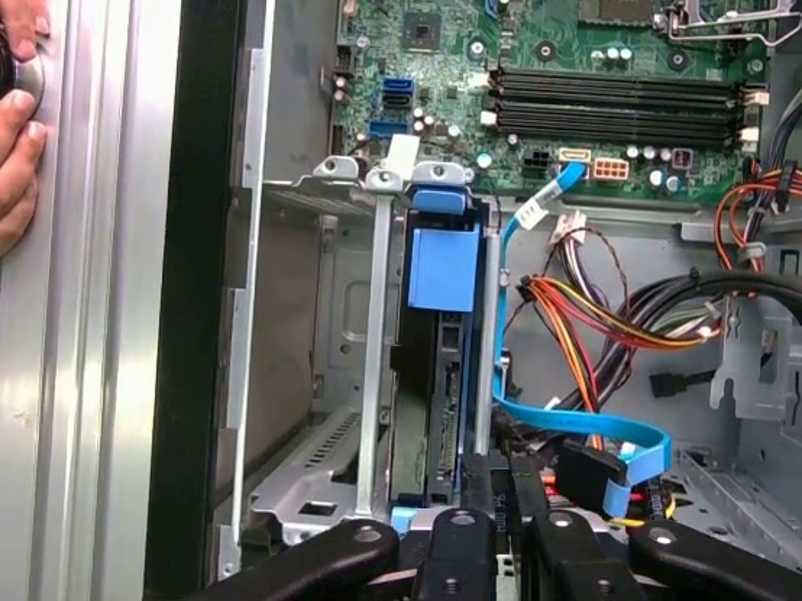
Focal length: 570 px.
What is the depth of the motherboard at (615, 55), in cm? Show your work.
Actual size ~ 24.4 cm
Endpoints: (338, 55), (766, 55)
Size in the image = 766 - 338 = 428 px
Distance = focal length * actual size / size in the image = 570 * 24.4 / 428 = 32.5 cm
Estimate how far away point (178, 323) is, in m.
0.176
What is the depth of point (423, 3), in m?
0.330
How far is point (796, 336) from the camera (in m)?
0.329
